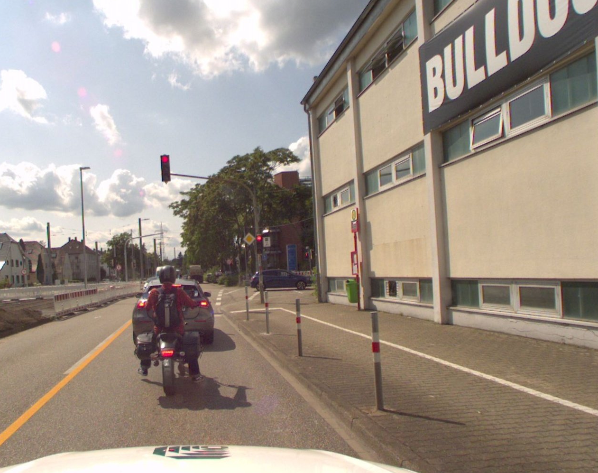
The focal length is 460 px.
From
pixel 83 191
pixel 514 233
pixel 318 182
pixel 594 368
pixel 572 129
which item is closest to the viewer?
pixel 594 368

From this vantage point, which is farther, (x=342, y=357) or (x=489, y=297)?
(x=489, y=297)

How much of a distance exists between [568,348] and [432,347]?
1.77 meters

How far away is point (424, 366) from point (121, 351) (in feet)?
17.7

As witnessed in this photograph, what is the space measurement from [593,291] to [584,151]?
6.52 feet

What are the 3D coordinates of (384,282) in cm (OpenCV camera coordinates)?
(229, 136, 1435)

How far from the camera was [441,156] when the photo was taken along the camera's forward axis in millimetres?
11478

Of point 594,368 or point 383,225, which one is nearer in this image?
point 594,368

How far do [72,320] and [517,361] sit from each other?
15196mm

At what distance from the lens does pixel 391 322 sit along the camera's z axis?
11.8 meters

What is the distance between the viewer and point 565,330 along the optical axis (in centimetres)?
825

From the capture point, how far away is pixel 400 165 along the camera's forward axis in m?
16.0

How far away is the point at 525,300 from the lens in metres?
9.18

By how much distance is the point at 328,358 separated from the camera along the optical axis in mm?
7478

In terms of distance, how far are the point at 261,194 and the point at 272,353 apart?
51.1 metres

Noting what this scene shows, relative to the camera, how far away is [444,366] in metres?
6.78

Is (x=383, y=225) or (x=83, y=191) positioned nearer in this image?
(x=383, y=225)

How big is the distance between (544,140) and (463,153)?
7.19ft

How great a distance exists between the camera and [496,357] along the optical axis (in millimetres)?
7352

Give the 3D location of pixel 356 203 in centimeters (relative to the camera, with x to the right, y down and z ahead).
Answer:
(162, -101, 1574)

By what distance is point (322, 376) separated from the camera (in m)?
6.25

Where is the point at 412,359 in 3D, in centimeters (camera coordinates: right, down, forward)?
(157, 181, 730)

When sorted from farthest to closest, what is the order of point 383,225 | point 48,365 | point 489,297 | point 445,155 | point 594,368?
point 383,225 → point 445,155 → point 489,297 → point 48,365 → point 594,368
